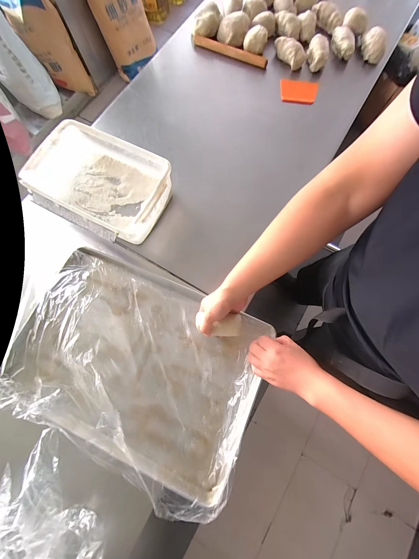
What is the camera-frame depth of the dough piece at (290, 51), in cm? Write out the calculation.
Opposite edges: (291, 37), (292, 71)
Real size parallel to the image plane: about 11.9 cm
Size in the image = sqrt((292 - 291)^2 + (71 - 37)^2) = 34 px
Focal length: about 220 px
Distance from the camera = focal length * real size / size in the image = 220 * 11.9 / 34 = 77.0 cm
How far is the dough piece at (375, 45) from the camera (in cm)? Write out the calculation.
Opposite edges: (376, 26), (372, 65)
Real size parallel to the image plane: about 14.1 cm
Size in the image = sqrt((376 - 372)^2 + (65 - 26)^2) = 39 px
Distance from the camera = focal length * real size / size in the image = 220 * 14.1 / 39 = 79.5 cm
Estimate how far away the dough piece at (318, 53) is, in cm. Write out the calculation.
Opposite edges: (317, 33), (317, 73)
Real size parallel to the image plane: about 14.0 cm
Size in the image = 73 - 33 = 40 px
Distance from the camera = focal length * real size / size in the image = 220 * 14.0 / 40 = 77.0 cm
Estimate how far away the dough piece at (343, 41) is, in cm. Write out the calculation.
Opposite edges: (343, 25), (343, 61)
Real size parallel to the image plane: about 12.8 cm
Size in the image = 61 - 25 = 36 px
Distance from the camera = focal length * real size / size in the image = 220 * 12.8 / 36 = 78.2 cm
